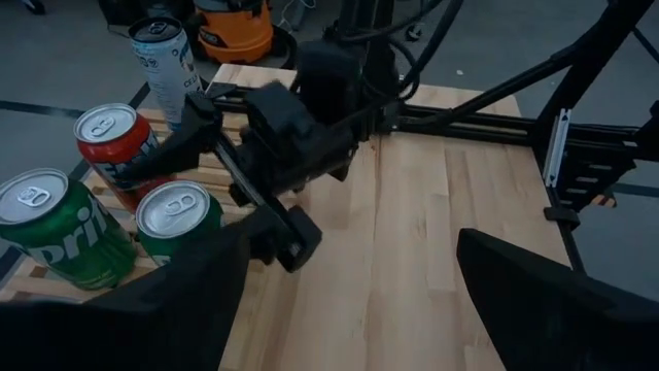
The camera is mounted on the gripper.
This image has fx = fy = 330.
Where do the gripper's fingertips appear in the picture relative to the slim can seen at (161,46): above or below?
below
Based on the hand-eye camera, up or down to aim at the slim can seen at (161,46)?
up
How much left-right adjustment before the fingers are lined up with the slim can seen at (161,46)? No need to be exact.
left: 19 centimeters
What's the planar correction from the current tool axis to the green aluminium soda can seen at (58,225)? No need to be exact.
left: 22 centimeters, down: 6 centimeters
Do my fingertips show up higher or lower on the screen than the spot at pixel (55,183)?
lower
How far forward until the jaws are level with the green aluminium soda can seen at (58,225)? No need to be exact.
13 centimeters
